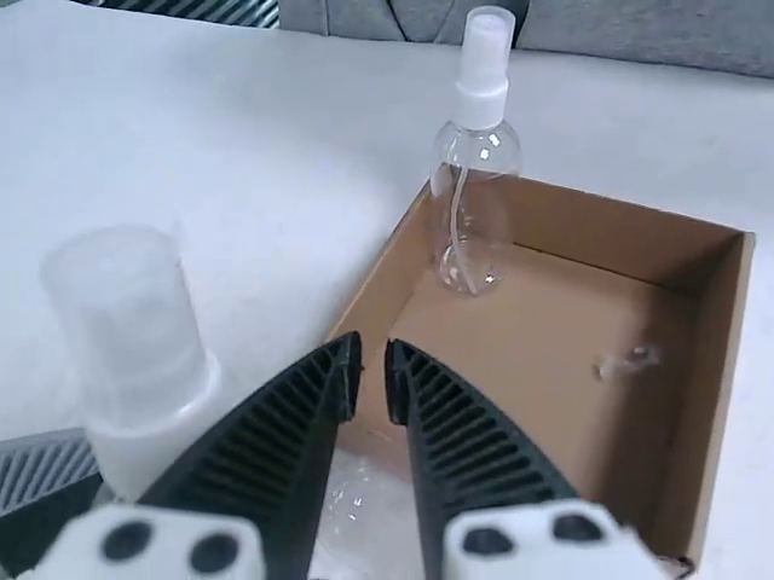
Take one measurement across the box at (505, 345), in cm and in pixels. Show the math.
True size ≈ 15.8 cm
Edges: (347, 308), (728, 399)
Size in the image = √((728 − 347)² + (399 − 308)²) = 392 px
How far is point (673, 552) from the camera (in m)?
0.192
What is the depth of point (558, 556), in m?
0.070
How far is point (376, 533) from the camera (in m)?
0.235
